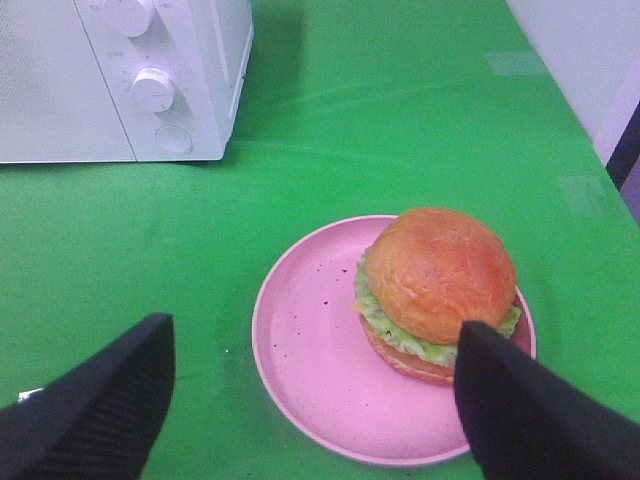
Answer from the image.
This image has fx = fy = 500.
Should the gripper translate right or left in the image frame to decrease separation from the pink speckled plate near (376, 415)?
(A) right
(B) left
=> (A)
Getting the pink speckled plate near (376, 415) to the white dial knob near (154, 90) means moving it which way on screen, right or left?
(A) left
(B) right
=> (A)
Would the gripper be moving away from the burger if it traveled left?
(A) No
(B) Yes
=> (B)
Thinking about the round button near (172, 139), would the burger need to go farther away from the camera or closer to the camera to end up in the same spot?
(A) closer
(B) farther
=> (B)
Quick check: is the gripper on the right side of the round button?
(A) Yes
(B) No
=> (A)
